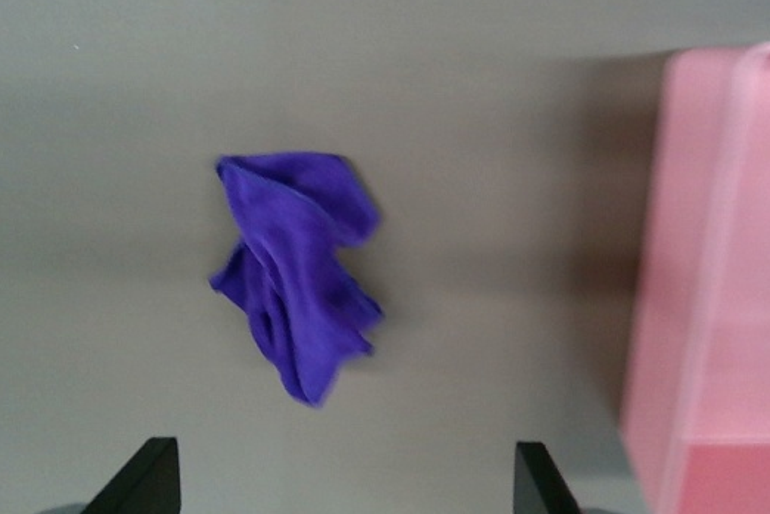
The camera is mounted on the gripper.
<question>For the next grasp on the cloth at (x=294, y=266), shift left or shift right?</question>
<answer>Confirmed: left.</answer>
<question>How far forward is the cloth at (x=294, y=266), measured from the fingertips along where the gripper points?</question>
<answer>About 18.6 centimeters.</answer>
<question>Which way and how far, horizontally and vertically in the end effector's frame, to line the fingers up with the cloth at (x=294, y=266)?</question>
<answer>It's 4.5 centimeters left and 2.5 centimeters up in the gripper's frame.</answer>
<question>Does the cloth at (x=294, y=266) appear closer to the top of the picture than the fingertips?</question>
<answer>Yes.</answer>
